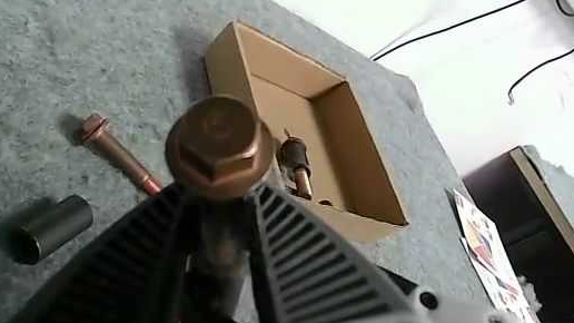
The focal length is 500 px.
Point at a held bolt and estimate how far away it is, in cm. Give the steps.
Pixel: (217, 144)
Edge pixels: (184, 185), (255, 113)
Apparent span = sqrt((255 - 184)**2 + (185 - 113)**2) = 101 px
True span ~ 2.2 cm
Depth = focal length * true span / apparent span = 500 * 2.2 / 101 = 10.9 cm
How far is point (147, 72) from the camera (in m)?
0.331
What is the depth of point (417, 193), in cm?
50.4
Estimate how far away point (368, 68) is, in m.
0.610
